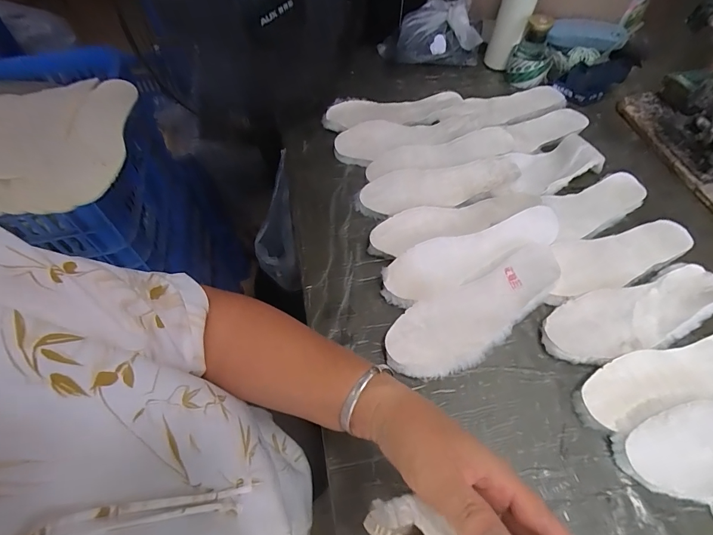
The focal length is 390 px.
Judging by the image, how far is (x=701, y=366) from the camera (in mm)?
465

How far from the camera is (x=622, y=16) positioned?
30.91 inches

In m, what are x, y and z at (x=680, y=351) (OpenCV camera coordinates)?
(0.397, 0.103, 0.474)

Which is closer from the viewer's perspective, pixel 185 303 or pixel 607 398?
pixel 185 303

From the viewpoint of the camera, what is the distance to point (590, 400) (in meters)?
0.446

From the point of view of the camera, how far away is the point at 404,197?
2.026ft

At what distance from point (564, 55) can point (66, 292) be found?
95.1 cm

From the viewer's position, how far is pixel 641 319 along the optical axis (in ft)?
1.655

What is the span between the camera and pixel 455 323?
50.4cm

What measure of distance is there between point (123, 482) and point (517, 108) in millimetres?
844

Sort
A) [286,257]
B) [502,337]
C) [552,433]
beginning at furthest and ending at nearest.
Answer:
[286,257], [502,337], [552,433]

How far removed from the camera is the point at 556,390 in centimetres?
46.9

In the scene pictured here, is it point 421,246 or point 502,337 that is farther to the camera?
point 421,246

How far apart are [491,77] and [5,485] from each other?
3.209 ft

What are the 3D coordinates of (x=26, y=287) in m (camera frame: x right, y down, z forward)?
(-0.180, 0.011, 0.210)

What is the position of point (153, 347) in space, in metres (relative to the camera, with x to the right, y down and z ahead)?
(-0.143, 0.056, 0.272)

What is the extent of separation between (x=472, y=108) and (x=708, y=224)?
435 mm

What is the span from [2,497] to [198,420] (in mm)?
113

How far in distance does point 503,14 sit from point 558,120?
10.18 inches

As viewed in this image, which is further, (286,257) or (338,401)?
(286,257)

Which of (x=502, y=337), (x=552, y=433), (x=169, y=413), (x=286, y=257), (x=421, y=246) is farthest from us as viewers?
(x=286, y=257)

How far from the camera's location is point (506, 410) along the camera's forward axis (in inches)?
17.99

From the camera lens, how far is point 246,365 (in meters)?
0.327
